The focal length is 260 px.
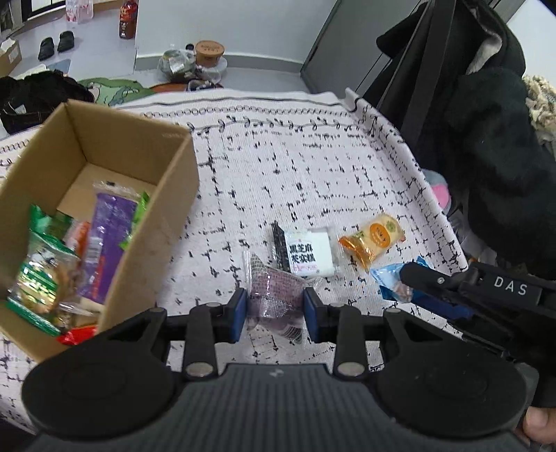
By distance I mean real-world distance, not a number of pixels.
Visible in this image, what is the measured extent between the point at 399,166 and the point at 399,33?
0.388m

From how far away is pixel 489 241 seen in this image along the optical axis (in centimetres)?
33.7

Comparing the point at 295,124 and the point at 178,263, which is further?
the point at 295,124

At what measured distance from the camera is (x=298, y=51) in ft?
3.893

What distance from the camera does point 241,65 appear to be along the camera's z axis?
117.1 centimetres

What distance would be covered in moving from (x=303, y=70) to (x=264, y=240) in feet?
4.604

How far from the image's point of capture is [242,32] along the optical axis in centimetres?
99.4

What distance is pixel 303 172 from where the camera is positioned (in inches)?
12.68

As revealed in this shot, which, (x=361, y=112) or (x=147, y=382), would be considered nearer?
(x=147, y=382)

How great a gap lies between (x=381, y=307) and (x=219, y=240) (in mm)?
203

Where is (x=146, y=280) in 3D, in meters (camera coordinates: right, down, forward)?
(-0.095, 0.035, 0.170)

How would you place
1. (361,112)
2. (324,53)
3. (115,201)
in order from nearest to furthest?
(115,201), (361,112), (324,53)

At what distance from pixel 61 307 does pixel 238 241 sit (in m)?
0.191

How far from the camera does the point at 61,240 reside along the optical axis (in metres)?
0.170

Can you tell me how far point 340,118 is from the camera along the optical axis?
39.7cm

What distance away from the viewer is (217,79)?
1.045m

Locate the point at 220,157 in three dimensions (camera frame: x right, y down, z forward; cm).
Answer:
(-6.8, -9.1, 30.2)

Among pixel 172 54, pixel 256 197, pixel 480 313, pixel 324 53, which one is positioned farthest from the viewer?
pixel 324 53

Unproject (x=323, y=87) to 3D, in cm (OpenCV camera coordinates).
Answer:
(24.6, -75.5, 118.8)

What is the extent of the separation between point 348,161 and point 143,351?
0.364 metres

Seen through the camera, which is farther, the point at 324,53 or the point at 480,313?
the point at 324,53

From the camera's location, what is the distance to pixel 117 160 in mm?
232

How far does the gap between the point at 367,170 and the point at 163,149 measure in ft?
0.942
